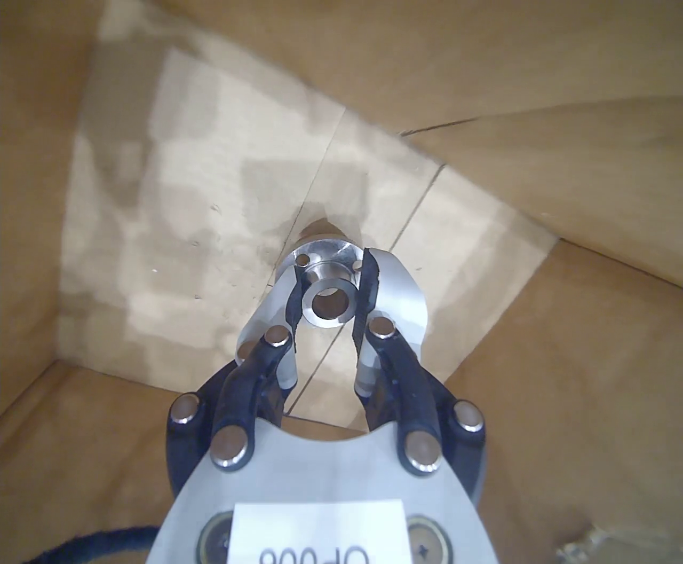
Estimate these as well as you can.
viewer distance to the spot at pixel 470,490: 5.5 centimeters.
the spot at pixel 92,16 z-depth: 9.0 centimeters.
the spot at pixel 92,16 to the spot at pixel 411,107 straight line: 13.4 centimeters.
